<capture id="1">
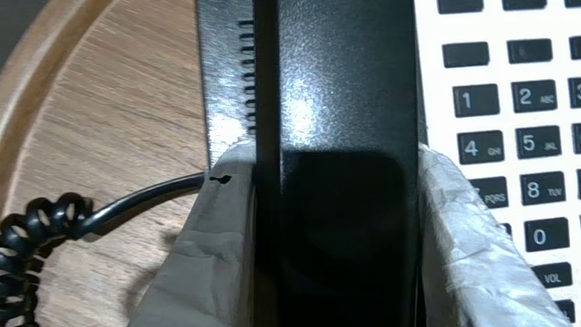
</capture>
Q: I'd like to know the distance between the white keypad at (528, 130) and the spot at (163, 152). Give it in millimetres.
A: 127 millimetres.
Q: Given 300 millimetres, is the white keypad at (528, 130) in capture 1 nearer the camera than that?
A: Yes.
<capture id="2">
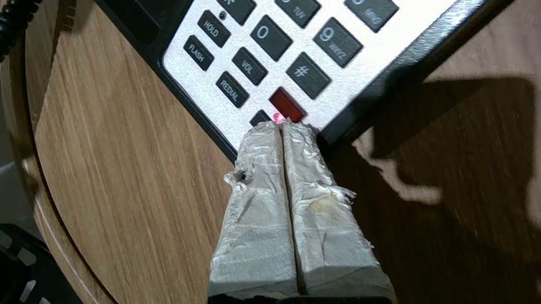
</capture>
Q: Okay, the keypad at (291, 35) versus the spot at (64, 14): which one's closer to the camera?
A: The keypad at (291, 35).
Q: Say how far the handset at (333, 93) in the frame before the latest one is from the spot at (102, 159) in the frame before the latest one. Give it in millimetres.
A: 114 millimetres.
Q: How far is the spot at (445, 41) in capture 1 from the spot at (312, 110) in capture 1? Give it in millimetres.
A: 83 millimetres.
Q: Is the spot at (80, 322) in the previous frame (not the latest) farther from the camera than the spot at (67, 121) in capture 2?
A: No.
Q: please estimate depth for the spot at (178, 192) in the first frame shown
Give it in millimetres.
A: 180 millimetres.
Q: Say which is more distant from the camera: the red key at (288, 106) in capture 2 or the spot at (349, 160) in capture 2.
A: The spot at (349, 160) in capture 2.
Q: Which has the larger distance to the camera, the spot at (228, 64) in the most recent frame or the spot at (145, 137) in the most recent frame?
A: The spot at (145, 137) in the most recent frame.
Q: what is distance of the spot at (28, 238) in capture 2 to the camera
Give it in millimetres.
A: 457 millimetres.
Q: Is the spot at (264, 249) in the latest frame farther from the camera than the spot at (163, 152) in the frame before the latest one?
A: No.
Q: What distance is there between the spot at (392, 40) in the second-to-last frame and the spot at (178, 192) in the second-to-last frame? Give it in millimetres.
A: 110 millimetres.
